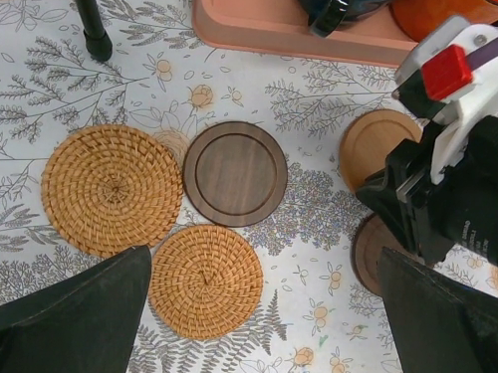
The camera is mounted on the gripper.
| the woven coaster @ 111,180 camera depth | 12.2 inches |
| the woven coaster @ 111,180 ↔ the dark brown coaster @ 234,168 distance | 3.9 inches |
